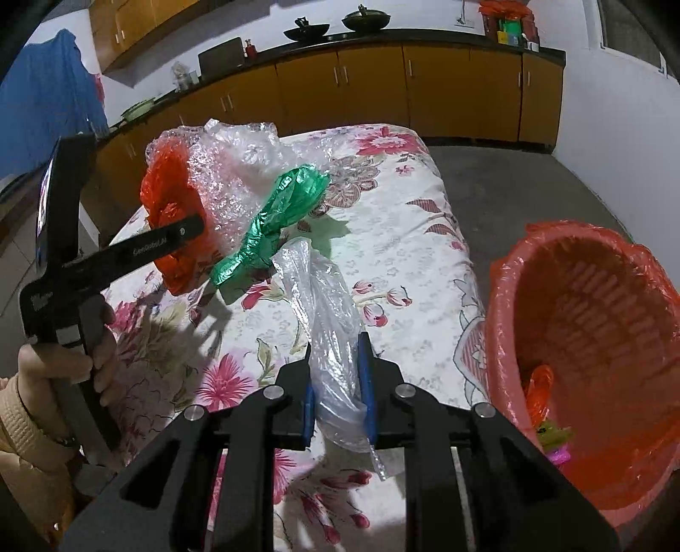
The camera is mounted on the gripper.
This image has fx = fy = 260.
Which is the closer of the two, the spot at pixel (318, 115) or the spot at pixel (440, 268)?
a) the spot at pixel (440, 268)
b) the spot at pixel (318, 115)
a) the spot at pixel (440, 268)
Tell me how far into the scene the spot at pixel (235, 321) sits, measured from the camera.
a) 16 inches
b) 35 inches
c) 76 inches
d) 7 inches
d) 7 inches
How much distance separates the camera from the spot at pixel (423, 212)?
a) 4 inches
b) 18 inches
c) 36 inches
d) 9 inches
d) 9 inches
At what distance from the camera does the spot at pixel (363, 380) appear?
a) 2 inches
b) 3 inches
b) 3 inches
